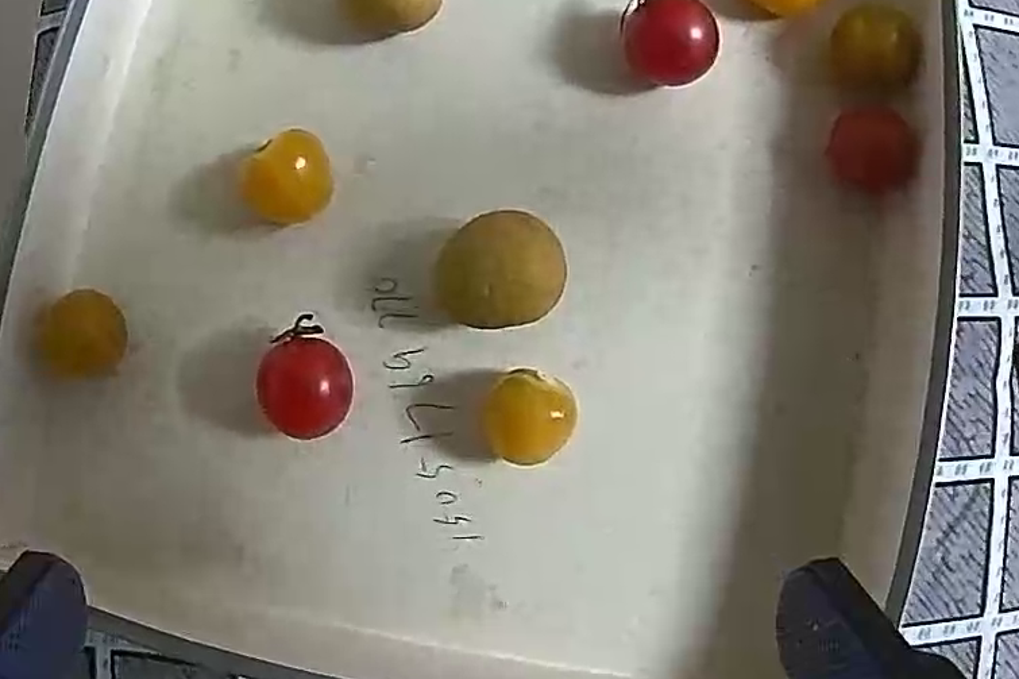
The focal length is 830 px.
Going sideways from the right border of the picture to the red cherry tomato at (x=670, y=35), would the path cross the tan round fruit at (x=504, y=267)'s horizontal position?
no

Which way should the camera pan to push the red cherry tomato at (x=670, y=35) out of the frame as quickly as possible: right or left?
left

